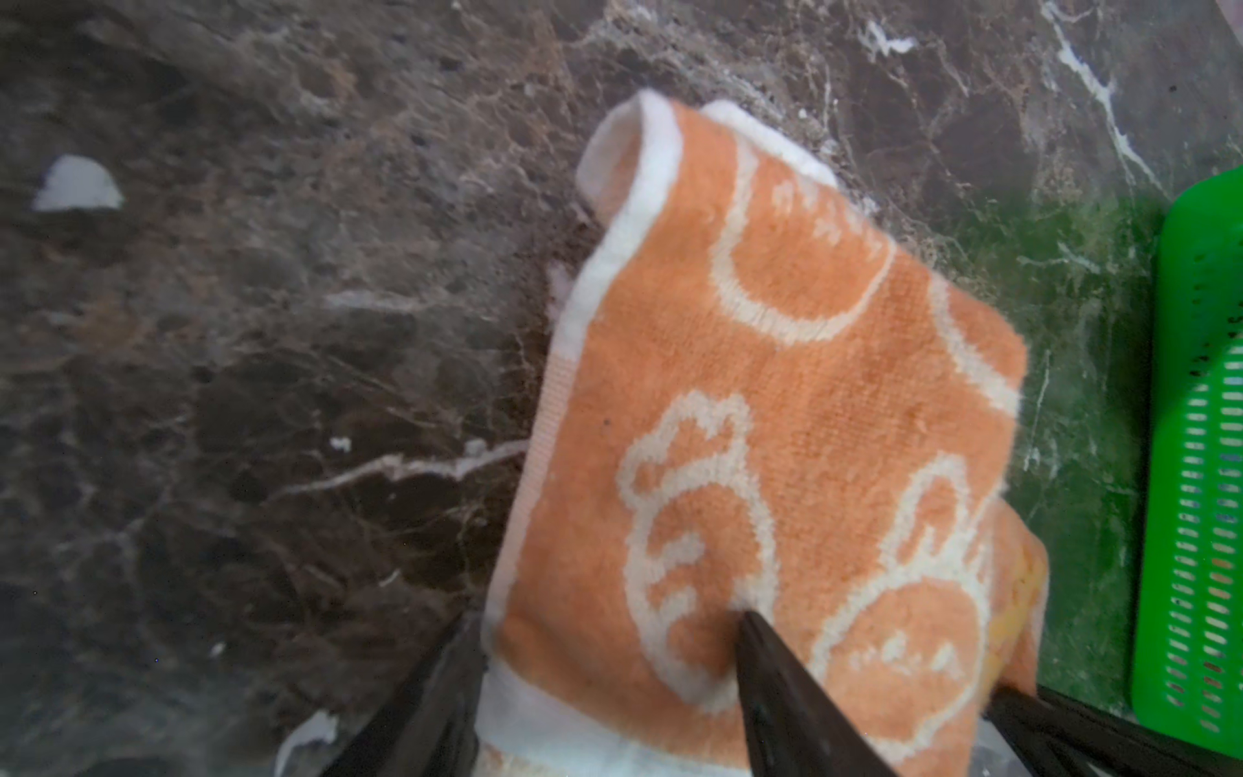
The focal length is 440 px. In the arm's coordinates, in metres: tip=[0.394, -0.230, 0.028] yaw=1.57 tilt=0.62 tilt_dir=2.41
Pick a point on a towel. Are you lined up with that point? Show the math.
Towel: pixel (774, 438)
Where the gripper would land if lowered vertically: (601, 639)
Error right in the image: about 0.030 m
Error up in the image: about 0.041 m
Image right, in the arm's axes = (cos(yaw), sin(yaw)) = (cos(1.57), sin(1.57)) = (0.001, 1.000)
Image up, in the arm's axes = (-sin(yaw), cos(yaw)) = (-1.000, 0.001)
Move = error right * image right + error up * image up = 0.030 * (0.001, 1.000) + 0.041 * (-1.000, 0.001) = (-0.041, 0.030) m
Goal = tip + move = (0.394, -0.230) + (-0.041, 0.030) = (0.353, -0.200) m
Distance to move = sqrt((-0.041)^2 + 0.030^2) = 0.051 m
Lined up (within 0.02 m)? 0.051 >= 0.02, so no
